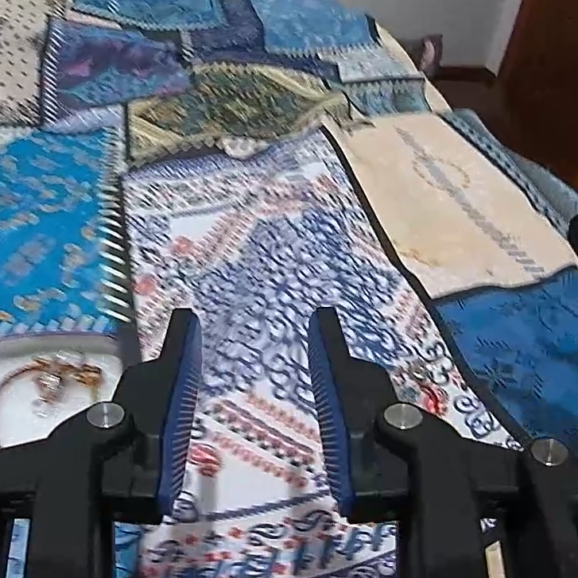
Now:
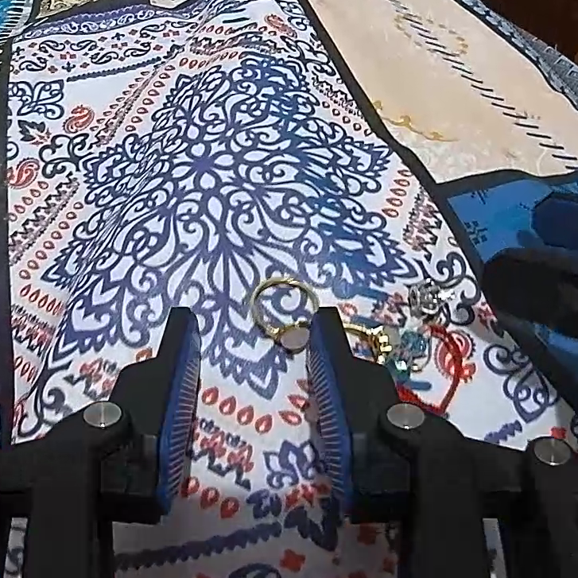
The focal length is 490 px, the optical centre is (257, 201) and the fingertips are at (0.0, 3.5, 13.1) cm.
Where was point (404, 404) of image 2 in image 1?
[402, 404]
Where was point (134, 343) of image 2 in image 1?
[245, 389]
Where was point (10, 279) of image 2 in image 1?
[142, 357]
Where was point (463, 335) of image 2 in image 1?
[440, 390]
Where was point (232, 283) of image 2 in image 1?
[302, 357]
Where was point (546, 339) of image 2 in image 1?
[495, 392]
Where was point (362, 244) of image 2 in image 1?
[379, 336]
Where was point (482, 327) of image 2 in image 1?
[454, 386]
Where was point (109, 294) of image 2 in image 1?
[227, 364]
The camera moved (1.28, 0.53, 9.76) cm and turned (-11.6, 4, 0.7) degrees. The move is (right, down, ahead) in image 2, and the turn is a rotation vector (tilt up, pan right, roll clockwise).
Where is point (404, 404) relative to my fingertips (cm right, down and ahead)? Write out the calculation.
In image 1: (402, 404)
Lens distortion: too large to triangulate
Depth by eye ≈ 8.0 cm
Right of the camera ≈ 2.6 cm
Down from the camera ≈ 3.6 cm
From the fingertips = (right, down, depth) - fingertips = (2.6, 3.6, 8.0) - (0.0, 3.5, 13.1) = (2.6, 0.1, -5.1) cm
Between the fingers? maybe
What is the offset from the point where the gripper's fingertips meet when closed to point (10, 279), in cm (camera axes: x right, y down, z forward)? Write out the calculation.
In image 1: (142, 357)
Lens distortion: too large to triangulate
Depth by eye ≈ 16.6 cm
Right of the camera ≈ -9.3 cm
Down from the camera ≈ 2.9 cm
From the fingertips = (right, down, depth) - fingertips = (-9.3, 2.9, 16.6) - (0.0, 3.5, 13.1) = (-9.3, -0.6, 3.5) cm
Between the fingers? no
